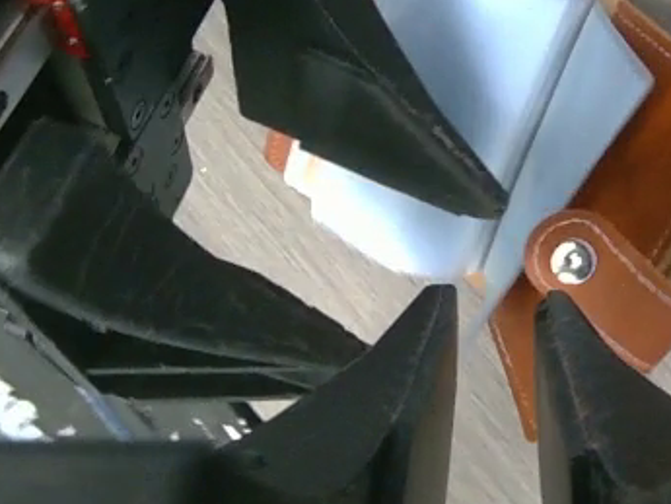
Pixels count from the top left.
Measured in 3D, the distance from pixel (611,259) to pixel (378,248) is 4.1 in.
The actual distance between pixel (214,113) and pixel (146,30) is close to 5.7 in.
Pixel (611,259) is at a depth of 6.6 in.
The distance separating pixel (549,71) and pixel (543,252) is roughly 2.3 in.
